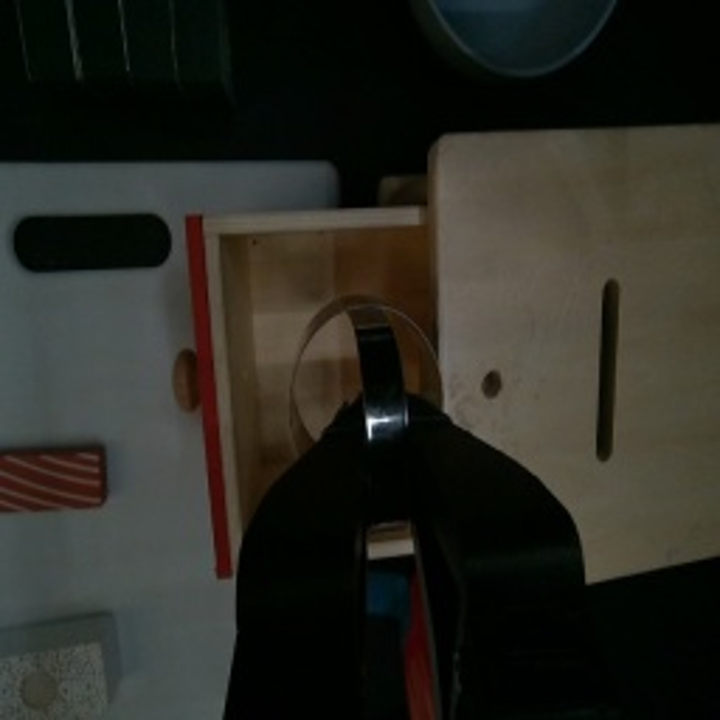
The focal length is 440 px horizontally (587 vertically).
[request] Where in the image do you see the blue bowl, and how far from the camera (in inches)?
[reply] <521, 23>, 11 inches
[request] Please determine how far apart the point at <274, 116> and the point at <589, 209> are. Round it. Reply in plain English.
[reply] distance from the point at <274, 116> to the point at <589, 209> is roughly 7 inches
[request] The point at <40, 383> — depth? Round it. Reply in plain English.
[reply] The distance between the lens and the point at <40, 383> is 10 inches.
